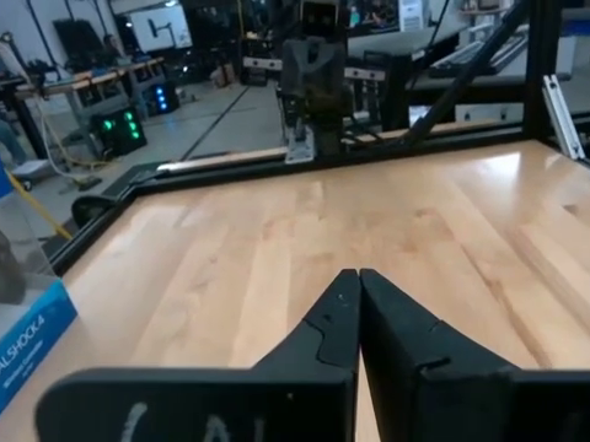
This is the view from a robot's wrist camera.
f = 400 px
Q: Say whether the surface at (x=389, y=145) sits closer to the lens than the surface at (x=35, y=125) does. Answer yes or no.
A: Yes
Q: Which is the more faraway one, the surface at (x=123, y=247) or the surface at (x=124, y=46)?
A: surface at (x=124, y=46)
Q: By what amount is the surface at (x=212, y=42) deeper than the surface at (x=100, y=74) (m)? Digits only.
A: 1.18
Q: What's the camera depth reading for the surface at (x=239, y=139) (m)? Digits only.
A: 4.21
